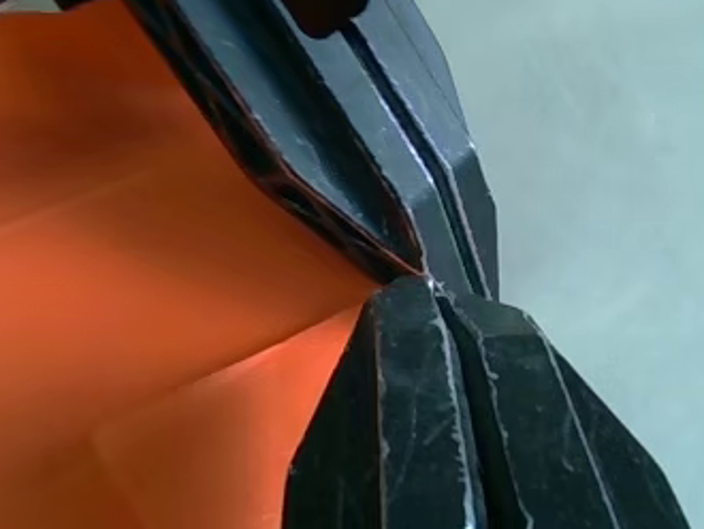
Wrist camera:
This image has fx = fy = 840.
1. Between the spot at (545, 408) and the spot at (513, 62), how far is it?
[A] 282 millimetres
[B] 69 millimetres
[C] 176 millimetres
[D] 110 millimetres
D
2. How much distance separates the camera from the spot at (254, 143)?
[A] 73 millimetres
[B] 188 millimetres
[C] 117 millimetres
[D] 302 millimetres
C
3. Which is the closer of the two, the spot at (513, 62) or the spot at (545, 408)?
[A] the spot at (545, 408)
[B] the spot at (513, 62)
A
